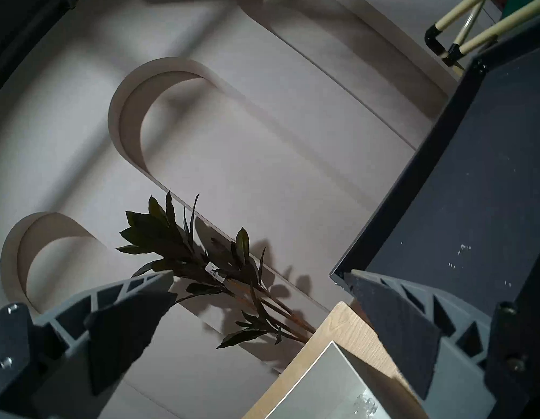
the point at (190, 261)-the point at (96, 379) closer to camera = the point at (96, 379)
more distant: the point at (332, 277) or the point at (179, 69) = the point at (179, 69)
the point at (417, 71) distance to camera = 2.1 m
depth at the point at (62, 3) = 1.5 m
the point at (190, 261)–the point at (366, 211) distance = 1.3 m
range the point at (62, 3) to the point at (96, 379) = 2.6 m
